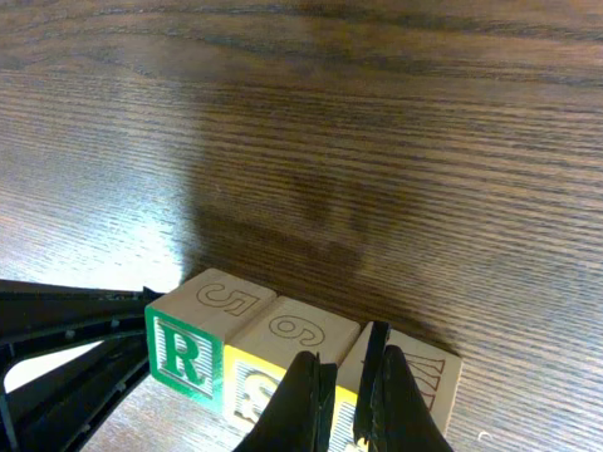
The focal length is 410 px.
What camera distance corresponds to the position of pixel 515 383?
111mm

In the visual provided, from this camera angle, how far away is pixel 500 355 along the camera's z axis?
0.111 m

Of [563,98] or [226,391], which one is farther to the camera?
[226,391]

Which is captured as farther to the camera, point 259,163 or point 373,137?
point 259,163

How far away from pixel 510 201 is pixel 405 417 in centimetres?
6.2

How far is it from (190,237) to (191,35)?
6.9 centimetres

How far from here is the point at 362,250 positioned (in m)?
0.121

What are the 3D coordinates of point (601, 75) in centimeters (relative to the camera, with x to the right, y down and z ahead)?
(6.2, -3.1, 8.1)

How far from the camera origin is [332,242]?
0.409 feet

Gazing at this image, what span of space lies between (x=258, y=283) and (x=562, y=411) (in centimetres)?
9.9

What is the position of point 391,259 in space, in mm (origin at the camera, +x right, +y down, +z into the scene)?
(26, 10, 117)

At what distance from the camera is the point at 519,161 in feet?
0.306

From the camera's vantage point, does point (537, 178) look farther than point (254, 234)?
No

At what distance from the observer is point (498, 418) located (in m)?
0.117

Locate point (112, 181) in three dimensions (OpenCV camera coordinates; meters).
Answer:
(-0.075, -0.018, 0.165)

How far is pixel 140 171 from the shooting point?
155mm

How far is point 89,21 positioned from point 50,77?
33 mm

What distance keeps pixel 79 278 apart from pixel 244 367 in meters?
0.122

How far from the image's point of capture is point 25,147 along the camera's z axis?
0.185 meters

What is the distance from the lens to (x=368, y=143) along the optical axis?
109mm

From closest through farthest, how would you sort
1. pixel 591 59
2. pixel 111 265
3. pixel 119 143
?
pixel 591 59
pixel 119 143
pixel 111 265

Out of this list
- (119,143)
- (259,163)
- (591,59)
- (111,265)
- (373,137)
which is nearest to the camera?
(591,59)

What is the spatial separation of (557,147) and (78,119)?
0.164m
